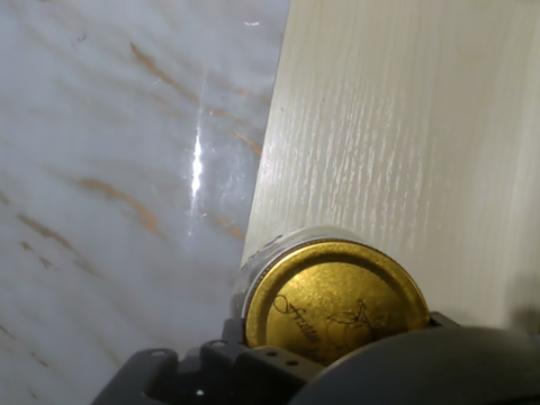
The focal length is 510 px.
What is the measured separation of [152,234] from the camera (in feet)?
1.765

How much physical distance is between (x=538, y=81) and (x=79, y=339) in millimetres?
470

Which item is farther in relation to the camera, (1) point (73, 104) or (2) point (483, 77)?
(1) point (73, 104)

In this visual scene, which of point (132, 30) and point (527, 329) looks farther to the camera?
point (132, 30)

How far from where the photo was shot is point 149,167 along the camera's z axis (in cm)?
54.3

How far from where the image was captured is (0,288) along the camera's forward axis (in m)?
0.526

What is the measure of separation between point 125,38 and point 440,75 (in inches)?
14.89

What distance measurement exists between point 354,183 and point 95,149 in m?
0.351

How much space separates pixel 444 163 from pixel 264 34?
33.1 centimetres

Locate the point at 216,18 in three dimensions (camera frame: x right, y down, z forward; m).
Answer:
(-0.059, -0.202, 0.558)

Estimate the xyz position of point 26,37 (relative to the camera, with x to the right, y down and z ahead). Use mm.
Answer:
(-267, -180, 547)

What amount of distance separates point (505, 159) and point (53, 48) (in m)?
0.470

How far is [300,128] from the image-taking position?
287 millimetres

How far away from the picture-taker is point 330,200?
0.933 ft

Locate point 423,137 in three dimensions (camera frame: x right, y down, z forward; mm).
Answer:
(86, -36, 290)

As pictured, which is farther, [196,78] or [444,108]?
[196,78]

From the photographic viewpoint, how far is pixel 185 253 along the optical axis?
21.17 inches

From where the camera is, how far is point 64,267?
531 millimetres

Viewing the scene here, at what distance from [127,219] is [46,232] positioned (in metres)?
0.087

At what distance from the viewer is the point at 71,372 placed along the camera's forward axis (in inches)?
20.58

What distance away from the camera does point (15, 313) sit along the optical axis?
0.524 meters
